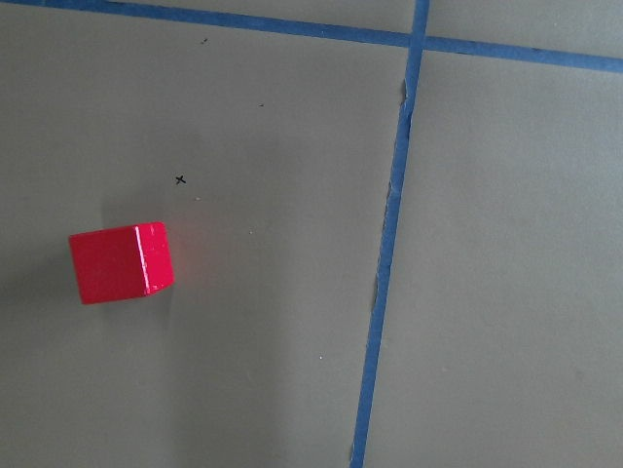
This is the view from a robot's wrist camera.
depth of the spot at <550, 111> ... 13.3 in
the spot at <447, 450> to the spot at <342, 141> straight line ... 10.2 in
3D distance between the spot at <174, 376> and the spot at <458, 237> ... 9.9 in
the spot at <174, 376> depth from viewpoint ... 14.3 in
Euclidean the spot at <550, 111>–the spot at <38, 79> ... 15.5 in
the spot at <348, 64> camera range ... 13.4 in
